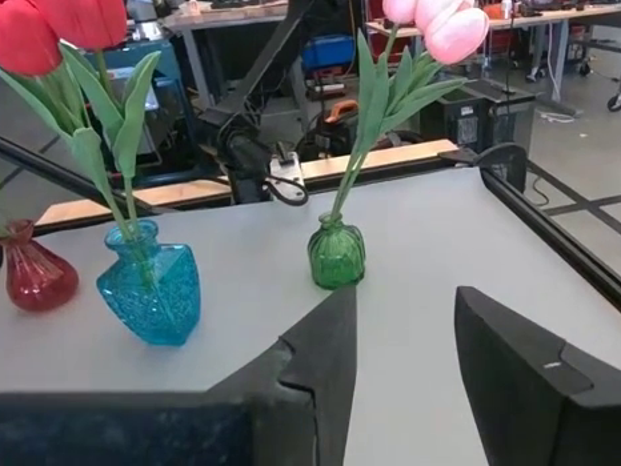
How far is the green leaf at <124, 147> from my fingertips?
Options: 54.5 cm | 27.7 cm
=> 27.7 cm
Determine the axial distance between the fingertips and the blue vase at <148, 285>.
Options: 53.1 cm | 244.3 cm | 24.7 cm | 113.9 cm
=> 24.7 cm
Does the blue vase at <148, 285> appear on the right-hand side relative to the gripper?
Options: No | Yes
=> No
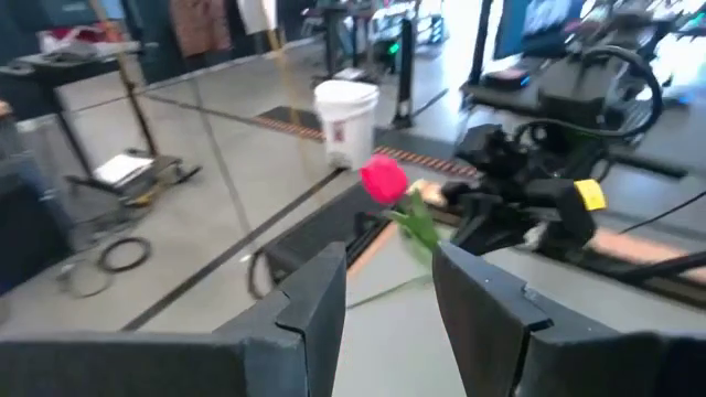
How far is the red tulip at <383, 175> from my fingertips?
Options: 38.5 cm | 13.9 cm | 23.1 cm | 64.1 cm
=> 23.1 cm
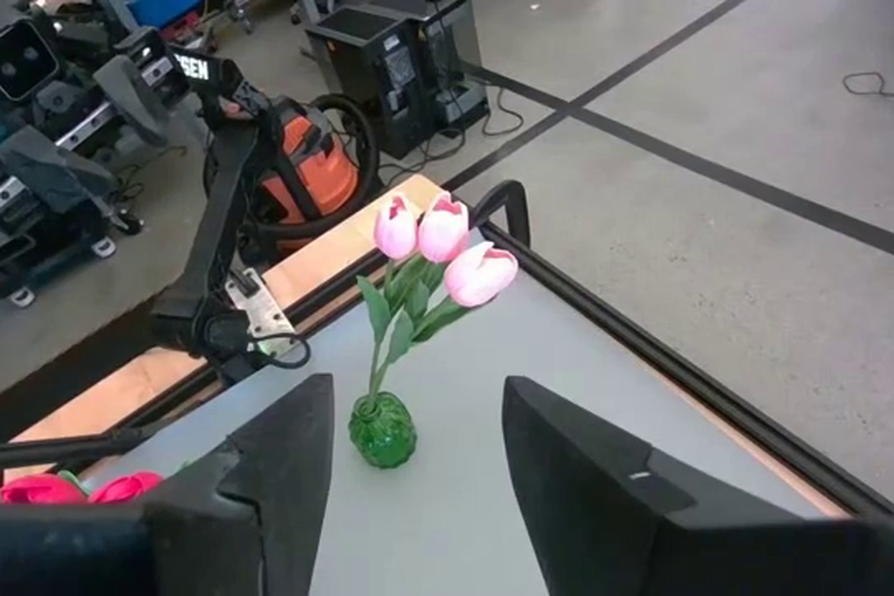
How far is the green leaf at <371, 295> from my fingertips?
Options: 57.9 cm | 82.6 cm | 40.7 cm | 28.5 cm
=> 28.5 cm
